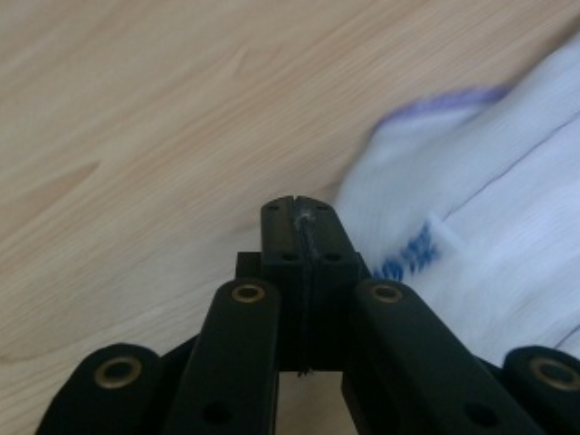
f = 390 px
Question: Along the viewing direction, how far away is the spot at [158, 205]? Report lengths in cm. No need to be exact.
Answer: 14

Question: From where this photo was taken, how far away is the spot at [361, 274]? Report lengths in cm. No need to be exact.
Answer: 8

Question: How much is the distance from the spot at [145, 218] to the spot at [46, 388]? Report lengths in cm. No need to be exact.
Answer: 6

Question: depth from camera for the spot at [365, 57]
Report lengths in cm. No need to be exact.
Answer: 15

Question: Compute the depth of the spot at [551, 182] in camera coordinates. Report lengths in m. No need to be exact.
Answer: 0.12

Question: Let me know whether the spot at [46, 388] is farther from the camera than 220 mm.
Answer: Nope.

